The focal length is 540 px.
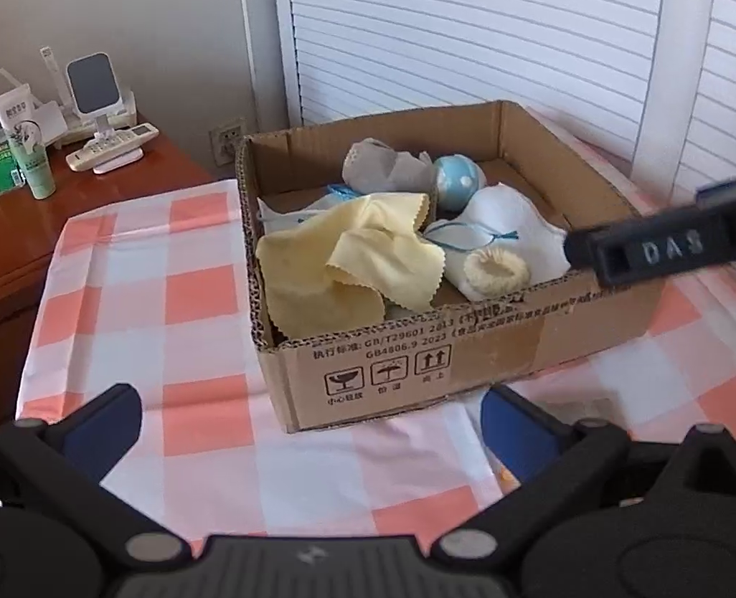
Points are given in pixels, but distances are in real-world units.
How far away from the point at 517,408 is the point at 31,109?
2.218ft

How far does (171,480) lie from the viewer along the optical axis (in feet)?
0.925

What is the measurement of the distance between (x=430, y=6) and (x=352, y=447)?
2.032 feet

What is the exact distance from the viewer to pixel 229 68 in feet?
3.220

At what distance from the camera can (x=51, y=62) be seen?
65.9 centimetres

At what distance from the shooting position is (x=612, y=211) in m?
0.351

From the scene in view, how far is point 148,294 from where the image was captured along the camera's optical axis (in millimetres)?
395

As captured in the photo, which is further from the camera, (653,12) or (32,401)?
(653,12)

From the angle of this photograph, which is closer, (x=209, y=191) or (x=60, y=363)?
(x=60, y=363)

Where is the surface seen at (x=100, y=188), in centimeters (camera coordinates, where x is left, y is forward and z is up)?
(34.6, 62.1, 14.0)

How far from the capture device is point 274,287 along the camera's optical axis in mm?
325

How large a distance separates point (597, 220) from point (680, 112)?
188mm

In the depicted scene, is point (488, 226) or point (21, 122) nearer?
point (488, 226)

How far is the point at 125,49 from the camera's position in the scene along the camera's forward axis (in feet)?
2.682

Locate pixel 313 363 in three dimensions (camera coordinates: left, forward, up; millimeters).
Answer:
(27, 263, -32)

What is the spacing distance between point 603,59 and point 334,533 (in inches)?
21.03

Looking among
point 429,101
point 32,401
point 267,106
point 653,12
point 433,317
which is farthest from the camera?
point 267,106

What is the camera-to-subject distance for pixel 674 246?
16.6 centimetres

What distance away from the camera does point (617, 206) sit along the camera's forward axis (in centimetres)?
34.1

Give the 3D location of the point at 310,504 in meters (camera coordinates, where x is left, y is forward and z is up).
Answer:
(0.029, 0.275, -0.112)

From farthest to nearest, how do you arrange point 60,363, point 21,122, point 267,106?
point 267,106 > point 21,122 > point 60,363

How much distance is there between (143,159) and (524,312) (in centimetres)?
58.8

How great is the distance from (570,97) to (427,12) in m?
0.247
